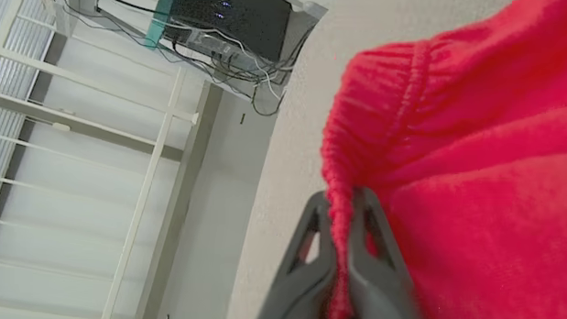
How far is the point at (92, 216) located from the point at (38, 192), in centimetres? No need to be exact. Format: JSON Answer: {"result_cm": 27}
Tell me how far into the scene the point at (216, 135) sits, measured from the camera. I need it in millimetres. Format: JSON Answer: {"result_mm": 2475}
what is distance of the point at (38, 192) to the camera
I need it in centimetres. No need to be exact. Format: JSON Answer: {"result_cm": 229}
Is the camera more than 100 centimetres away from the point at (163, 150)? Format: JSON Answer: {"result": true}
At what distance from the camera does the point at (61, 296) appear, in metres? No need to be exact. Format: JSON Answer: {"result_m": 2.30}
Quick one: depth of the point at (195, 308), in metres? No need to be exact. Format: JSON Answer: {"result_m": 1.98}
